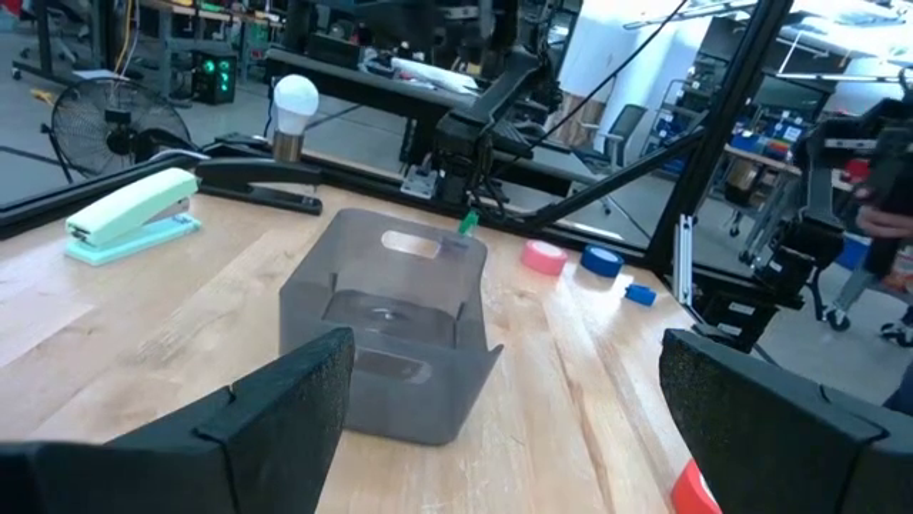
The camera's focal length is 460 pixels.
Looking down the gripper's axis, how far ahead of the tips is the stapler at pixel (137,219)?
The stapler at pixel (137,219) is 0.295 m ahead.
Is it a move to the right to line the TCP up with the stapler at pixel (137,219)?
no
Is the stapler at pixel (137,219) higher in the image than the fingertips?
Yes.
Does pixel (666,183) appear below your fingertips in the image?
No.
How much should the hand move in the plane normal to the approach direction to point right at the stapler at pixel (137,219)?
You'd move 0.296 m left and 0.047 m down.
